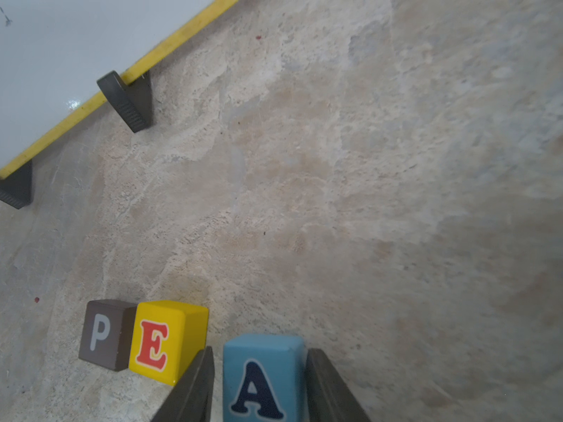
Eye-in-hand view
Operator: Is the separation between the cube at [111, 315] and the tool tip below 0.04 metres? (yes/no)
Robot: no
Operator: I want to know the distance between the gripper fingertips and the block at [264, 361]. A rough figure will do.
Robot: The fingertips are 0.02 metres from the block at [264, 361].
